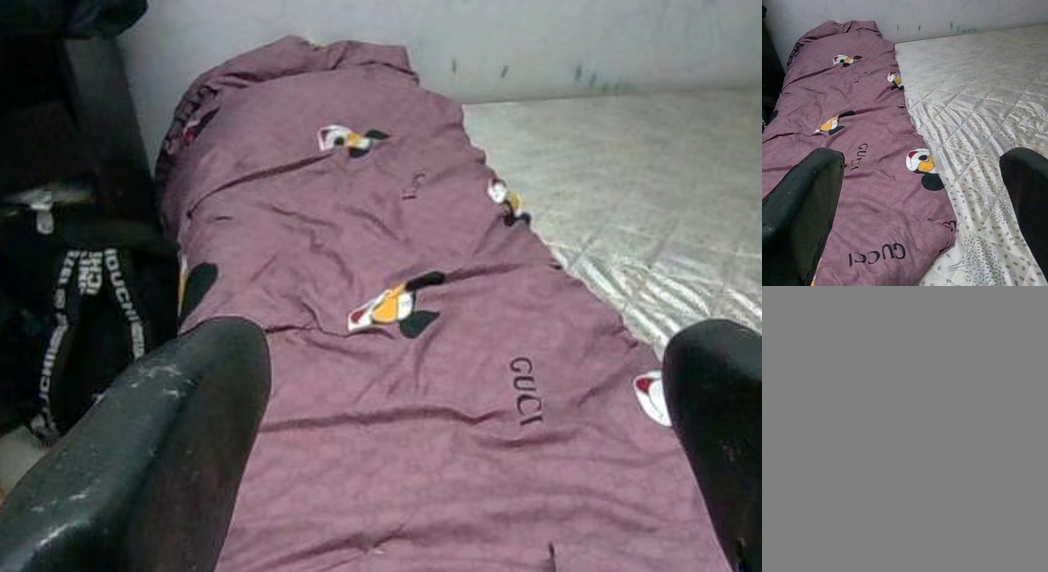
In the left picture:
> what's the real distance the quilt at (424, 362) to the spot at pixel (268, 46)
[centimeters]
My estimate is 85.0 centimeters.
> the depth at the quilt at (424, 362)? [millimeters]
About 636 millimeters from the camera.
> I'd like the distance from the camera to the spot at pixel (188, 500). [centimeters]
It's about 7.2 centimeters away.
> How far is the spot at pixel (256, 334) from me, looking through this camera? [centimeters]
Looks like 10.0 centimeters.
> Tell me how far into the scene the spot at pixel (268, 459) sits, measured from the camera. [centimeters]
Its depth is about 55.0 centimeters.
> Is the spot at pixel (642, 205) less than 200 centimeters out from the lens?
Yes
